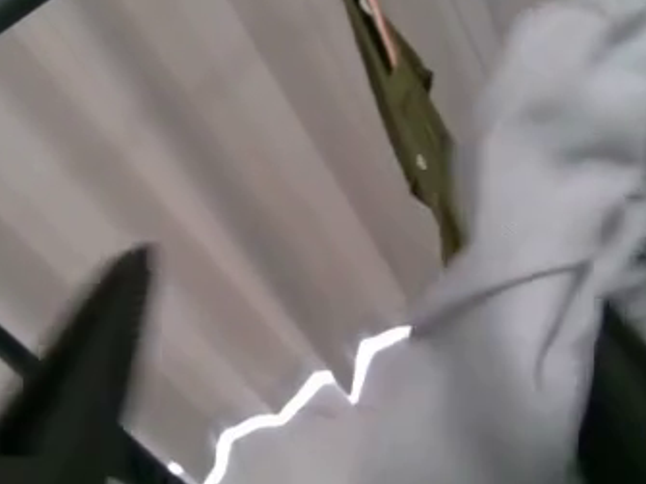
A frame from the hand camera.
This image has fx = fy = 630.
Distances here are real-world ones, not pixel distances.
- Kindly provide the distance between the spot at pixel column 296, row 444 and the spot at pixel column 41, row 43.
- approximately 103.3 cm
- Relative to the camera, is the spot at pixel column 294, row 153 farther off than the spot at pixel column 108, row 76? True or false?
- true
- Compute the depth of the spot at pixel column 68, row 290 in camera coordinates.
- approximately 118.1 cm
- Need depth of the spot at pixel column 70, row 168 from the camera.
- approximately 105.9 cm
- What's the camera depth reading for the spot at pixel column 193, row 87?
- approximately 107.1 cm
